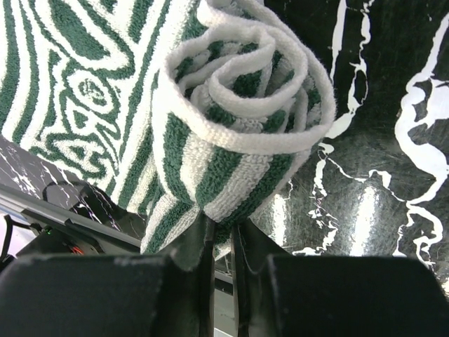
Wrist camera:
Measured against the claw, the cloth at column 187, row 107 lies left.
